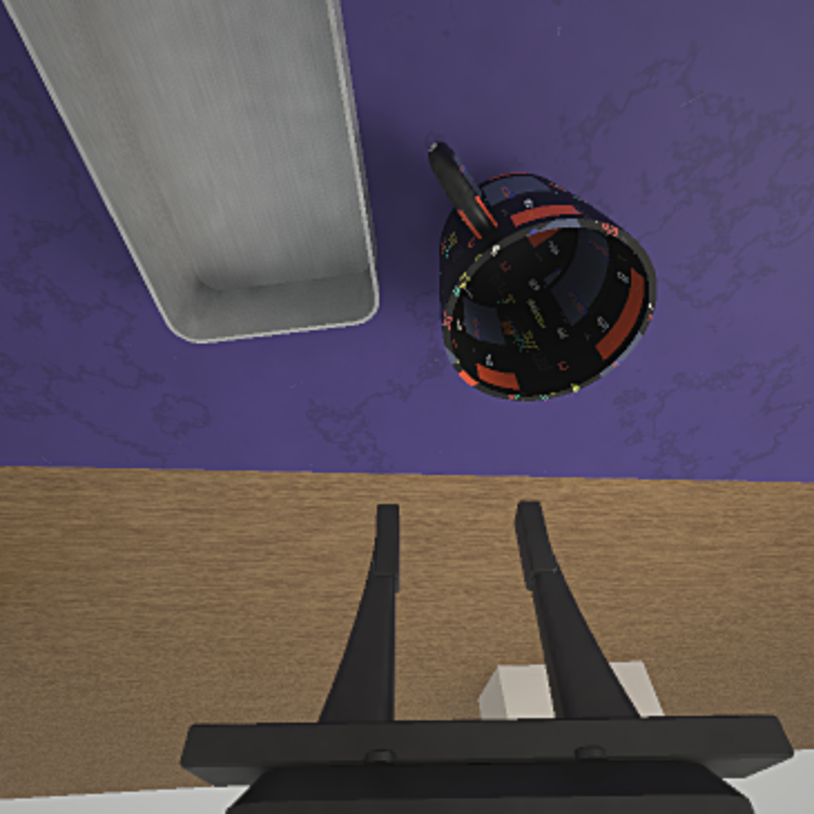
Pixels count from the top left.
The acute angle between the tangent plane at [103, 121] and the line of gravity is 0 deg.
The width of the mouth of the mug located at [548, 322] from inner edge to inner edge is 3.6in.
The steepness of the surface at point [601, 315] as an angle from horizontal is 85 deg.
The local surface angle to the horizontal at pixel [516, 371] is 86 deg.
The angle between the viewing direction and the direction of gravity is 43 deg.
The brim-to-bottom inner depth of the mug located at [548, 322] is 3.1in.
